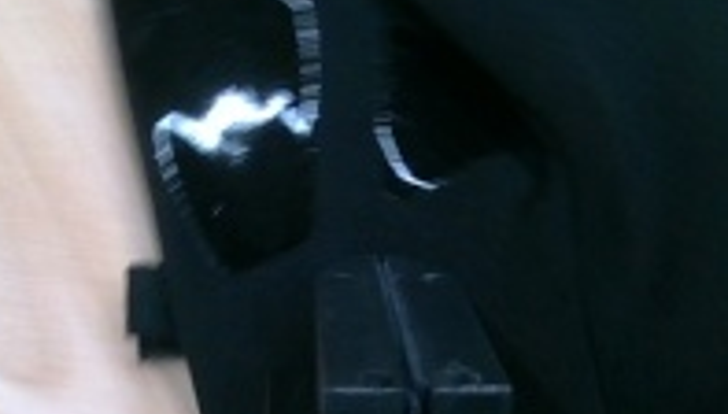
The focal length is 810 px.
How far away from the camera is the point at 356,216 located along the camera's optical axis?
0.107 m

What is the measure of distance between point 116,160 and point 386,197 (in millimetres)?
44

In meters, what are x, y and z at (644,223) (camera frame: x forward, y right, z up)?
(0.106, 0.036, -0.002)

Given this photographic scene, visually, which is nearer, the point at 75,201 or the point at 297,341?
the point at 297,341

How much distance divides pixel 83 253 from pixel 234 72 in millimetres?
36

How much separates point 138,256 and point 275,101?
2.9 centimetres

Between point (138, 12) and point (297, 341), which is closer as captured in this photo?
point (297, 341)

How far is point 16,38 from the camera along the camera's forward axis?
133 millimetres

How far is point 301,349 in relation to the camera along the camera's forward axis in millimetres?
96

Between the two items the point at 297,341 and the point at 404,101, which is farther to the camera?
the point at 404,101

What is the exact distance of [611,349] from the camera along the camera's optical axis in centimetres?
10.0

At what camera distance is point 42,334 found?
11.5 centimetres

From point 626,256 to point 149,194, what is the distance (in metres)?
0.065

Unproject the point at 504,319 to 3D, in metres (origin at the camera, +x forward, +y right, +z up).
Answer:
(0.101, 0.017, -0.014)

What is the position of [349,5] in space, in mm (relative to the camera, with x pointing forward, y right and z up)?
(125, -3, 30)

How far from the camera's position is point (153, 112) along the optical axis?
0.380 feet

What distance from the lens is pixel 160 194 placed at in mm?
109

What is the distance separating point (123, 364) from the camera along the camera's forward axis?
11.3cm

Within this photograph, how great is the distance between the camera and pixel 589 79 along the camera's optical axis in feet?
0.373

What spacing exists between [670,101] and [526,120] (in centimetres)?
2.0
